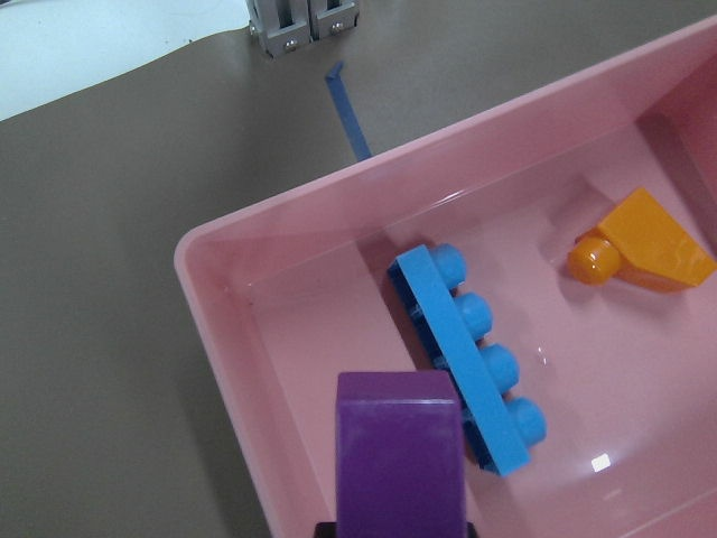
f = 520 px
Q1. Tell me how far it is between the purple block at x=398, y=450 and the surface at x=55, y=446. (in inches)
A1. about 10.8 inches

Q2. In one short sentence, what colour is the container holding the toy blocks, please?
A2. The container is pink.

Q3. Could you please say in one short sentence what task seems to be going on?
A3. A gripper seems to be moving a toy block into or out of a container.

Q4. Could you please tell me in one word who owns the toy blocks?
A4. Unknown

Q5. Out of the surface at x=75, y=25 and the purple block at x=398, y=450, which one is the farther away?
A5. the surface at x=75, y=25

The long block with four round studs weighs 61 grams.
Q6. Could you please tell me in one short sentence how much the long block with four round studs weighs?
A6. The long block with four round studs weighs 61 grams.

Q7. Tell me how far into the scene the long light-blue block at x=471, y=359 sits, measured from the camera. (in inches)
A7. about 11.3 inches

